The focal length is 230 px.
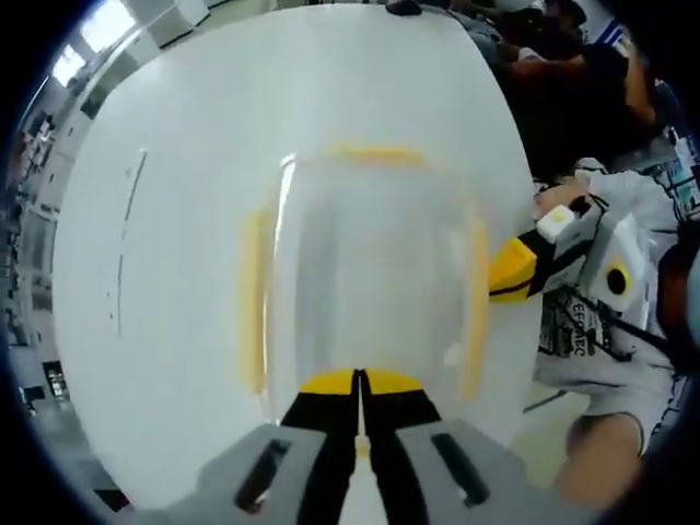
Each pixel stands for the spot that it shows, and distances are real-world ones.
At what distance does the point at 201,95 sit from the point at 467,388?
531mm

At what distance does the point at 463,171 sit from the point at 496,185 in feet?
0.14

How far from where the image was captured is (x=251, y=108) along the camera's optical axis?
223 mm

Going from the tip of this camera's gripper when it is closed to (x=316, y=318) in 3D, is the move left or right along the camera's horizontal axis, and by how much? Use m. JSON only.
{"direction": "left", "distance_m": 0.031}

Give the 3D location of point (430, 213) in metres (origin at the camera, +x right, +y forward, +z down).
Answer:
(0.071, 0.208, -0.045)

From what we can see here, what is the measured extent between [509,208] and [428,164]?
104 mm

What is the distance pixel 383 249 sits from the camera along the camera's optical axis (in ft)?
0.67

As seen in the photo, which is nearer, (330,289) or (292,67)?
(330,289)

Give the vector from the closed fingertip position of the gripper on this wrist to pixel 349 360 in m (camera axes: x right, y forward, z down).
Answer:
(-0.002, 0.069, 0.038)

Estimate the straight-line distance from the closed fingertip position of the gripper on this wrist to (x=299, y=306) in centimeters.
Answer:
8.9

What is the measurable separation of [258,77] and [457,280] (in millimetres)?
369

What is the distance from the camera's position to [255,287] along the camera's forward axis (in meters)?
0.20

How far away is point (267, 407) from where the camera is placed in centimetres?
18.7

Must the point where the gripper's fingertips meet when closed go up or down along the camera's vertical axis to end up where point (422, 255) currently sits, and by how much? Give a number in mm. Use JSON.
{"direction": "up", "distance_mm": 56}

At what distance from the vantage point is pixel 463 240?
0.675 feet

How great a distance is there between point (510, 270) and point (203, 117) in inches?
15.24

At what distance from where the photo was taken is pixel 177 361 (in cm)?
19.0

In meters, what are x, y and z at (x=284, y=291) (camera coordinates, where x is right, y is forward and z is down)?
(-0.063, 0.200, 0.027)

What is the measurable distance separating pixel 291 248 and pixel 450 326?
163 mm

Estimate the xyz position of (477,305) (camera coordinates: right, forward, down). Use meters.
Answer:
(0.119, 0.199, 0.043)

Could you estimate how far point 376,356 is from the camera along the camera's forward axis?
19.4cm

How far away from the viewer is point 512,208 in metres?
0.21

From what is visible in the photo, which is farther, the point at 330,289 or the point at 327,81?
the point at 327,81

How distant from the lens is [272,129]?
21.9 cm

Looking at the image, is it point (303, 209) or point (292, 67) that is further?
point (292, 67)
